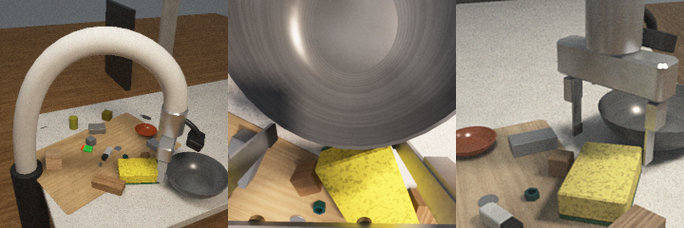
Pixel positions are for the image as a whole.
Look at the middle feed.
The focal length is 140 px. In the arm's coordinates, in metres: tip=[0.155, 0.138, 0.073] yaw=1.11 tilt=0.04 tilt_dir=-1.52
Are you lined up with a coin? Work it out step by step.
Coin: at (297, 218)
Where the gripper would land: (334, 123)
Error right in the picture ≈ -0.056 m
Error up in the picture ≈ -0.156 m
Picture right, in the arm's axes = (cos(yaw), sin(yaw)) = (cos(1.11), sin(1.11)) = (0.445, 0.896)
Picture up, in the arm's axes = (-sin(yaw), cos(yaw)) = (-0.896, 0.445)
Move = error right × picture right + error up × picture up = -0.056 × (0.445, 0.896) + (-0.156) × (-0.896, 0.445) = (0.115, -0.120) m
Goal = tip + move = (0.155, 0.138) + (0.115, -0.120) = (0.270, 0.018) m
Distance to move = √(0.115² + (-0.120)²) = 0.166 m
Lined up (within 0.02 m)? 0.166 ≥ 0.02, so no
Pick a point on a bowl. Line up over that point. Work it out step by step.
Bowl: at (347, 66)
Where the gripper would land: (334, 123)
Error right in the picture ≈ 0.013 m
Error up in the picture ≈ 0.059 m
Picture right, in the arm's axes = (cos(yaw), sin(yaw)) = (cos(1.11), sin(1.11)) = (0.445, 0.896)
Picture up, in the arm's axes = (-sin(yaw), cos(yaw)) = (-0.896, 0.445)
Move = error right × picture right + error up × picture up = 0.013 × (0.445, 0.896) + 0.059 × (-0.896, 0.445) = (-0.047, 0.038) m
Goal = tip + move = (0.155, 0.138) + (-0.047, 0.038) = (0.108, 0.176) m
Distance to move = √((-0.047)² + 0.038²) = 0.060 m
Lined up before moving (within 0.02 m)? 0.060 ≥ 0.02, so no
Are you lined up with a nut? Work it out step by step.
Nut: at (320, 205)
Where the gripper would land: (334, 123)
Error right in the picture ≈ -0.019 m
Error up in the picture ≈ -0.118 m
Picture right, in the arm's axes = (cos(yaw), sin(yaw)) = (cos(1.11), sin(1.11)) = (0.445, 0.896)
Picture up, in the arm's axes = (-sin(yaw), cos(yaw)) = (-0.896, 0.445)
Move = error right × picture right + error up × picture up = -0.019 × (0.445, 0.896) + (-0.118) × (-0.896, 0.445) = (0.097, -0.070) m
Goal = tip + move = (0.155, 0.138) + (0.097, -0.070) = (0.252, 0.068) m
Distance to move = √(0.097² + (-0.070)²) = 0.120 m
Lined up (within 0.02 m)? 0.120 ≥ 0.02, so no
